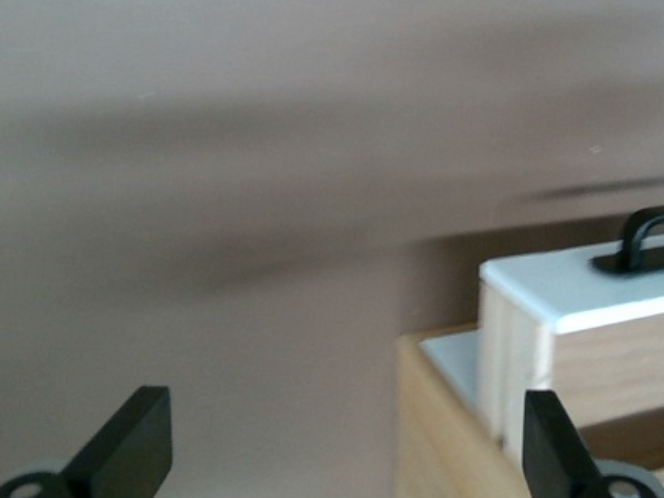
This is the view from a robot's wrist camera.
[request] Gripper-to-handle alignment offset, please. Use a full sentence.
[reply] To aim the arm at the handle, jog it 16.5 centimetres to the right and 1.9 centimetres up.
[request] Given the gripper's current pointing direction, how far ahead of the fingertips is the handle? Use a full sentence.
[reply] The handle lies ahead of the gripper tips, along the gripper axis, by 19.7 centimetres.
